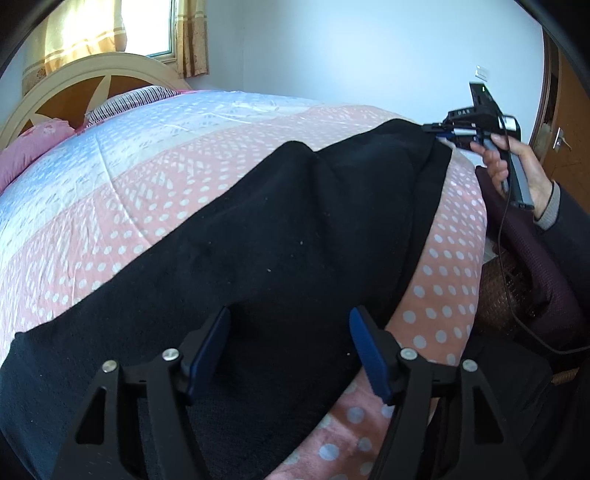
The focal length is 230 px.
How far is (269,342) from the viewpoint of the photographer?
11.6 cm

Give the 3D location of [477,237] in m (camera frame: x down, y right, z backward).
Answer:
(-0.021, 0.246, -0.217)

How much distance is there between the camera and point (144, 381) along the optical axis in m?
0.062

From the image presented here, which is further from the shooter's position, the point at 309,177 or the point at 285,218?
the point at 309,177

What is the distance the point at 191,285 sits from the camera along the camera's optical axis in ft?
0.446

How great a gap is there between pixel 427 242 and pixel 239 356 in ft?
0.625

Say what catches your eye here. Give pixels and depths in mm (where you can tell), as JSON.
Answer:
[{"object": "polka-dot quilt", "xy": [122, 192], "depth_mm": 235}, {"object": "pants", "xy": [280, 236], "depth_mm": 155}, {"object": "window", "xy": [147, 26]}, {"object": "pillows", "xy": [33, 147]}, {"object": "headboard", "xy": [92, 77]}]

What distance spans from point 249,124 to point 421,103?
115.2 centimetres

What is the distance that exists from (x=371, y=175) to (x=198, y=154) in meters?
0.245

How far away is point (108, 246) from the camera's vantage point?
0.564 feet

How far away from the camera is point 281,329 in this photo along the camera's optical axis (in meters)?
0.120

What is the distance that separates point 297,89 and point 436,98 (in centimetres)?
107.9

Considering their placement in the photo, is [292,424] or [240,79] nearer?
[292,424]

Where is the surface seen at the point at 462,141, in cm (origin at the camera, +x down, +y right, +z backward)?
(-20.1, 31.3, -27.7)

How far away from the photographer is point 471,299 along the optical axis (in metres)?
0.158

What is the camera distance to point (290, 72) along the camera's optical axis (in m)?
1.404

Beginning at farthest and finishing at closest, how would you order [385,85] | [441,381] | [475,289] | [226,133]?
[385,85]
[226,133]
[475,289]
[441,381]

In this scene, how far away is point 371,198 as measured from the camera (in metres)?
0.186
